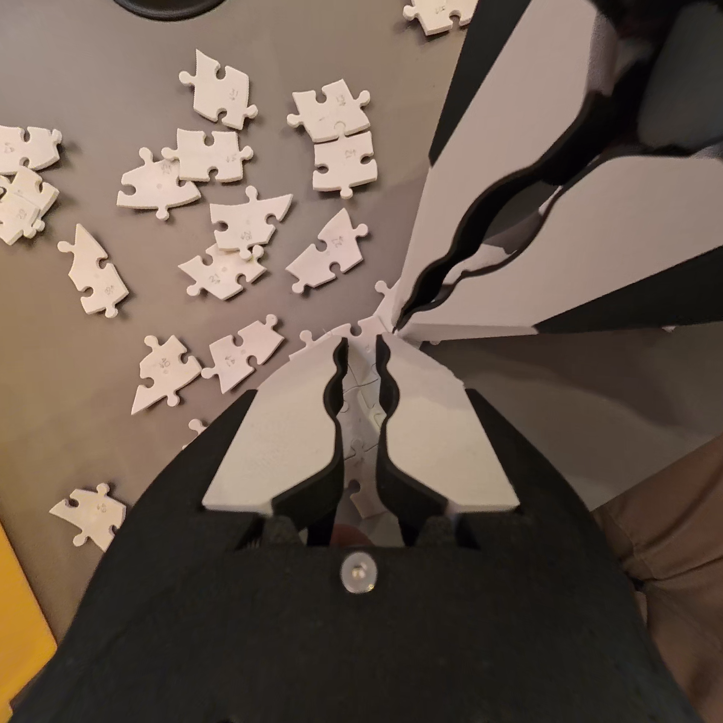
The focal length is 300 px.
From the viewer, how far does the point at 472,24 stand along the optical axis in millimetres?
71

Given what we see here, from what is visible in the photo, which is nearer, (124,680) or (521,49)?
(124,680)

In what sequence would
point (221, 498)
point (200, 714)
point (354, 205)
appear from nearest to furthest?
1. point (200, 714)
2. point (221, 498)
3. point (354, 205)

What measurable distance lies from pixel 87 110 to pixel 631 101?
22.9cm

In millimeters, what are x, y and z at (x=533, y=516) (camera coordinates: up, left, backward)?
(-31, -34, -61)

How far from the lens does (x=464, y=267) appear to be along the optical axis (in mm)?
144

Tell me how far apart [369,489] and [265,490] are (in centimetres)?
9.5

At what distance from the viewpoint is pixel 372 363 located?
14.9cm

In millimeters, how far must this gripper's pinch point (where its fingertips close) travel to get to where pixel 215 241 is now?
89

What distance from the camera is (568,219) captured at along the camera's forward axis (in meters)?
0.069

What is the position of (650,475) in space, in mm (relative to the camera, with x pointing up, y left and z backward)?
(-53, -136, -143)

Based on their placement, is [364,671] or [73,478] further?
[73,478]

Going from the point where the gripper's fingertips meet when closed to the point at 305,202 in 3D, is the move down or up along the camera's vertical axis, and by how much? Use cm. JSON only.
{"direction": "up", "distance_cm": 6.9}

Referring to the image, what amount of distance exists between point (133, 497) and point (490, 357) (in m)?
0.193

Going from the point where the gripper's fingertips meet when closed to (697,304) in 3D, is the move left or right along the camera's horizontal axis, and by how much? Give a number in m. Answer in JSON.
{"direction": "right", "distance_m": 0.064}

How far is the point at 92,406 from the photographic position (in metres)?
0.156

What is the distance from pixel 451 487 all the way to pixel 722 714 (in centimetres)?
26.0

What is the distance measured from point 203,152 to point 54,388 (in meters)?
0.142

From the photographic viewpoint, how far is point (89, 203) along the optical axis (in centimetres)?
15.5

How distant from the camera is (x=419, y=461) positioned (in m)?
0.072

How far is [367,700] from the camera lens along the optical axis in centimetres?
3.7

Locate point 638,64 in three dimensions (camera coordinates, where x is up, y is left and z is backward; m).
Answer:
(0.064, -0.060, -0.066)

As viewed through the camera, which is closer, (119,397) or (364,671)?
(364,671)

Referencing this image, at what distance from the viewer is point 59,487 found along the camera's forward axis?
15.7 centimetres

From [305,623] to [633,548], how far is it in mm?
300

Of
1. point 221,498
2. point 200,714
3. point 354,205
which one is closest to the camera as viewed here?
point 200,714

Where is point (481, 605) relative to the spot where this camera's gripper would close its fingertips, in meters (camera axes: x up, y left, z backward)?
(-0.046, -0.018, 0.098)
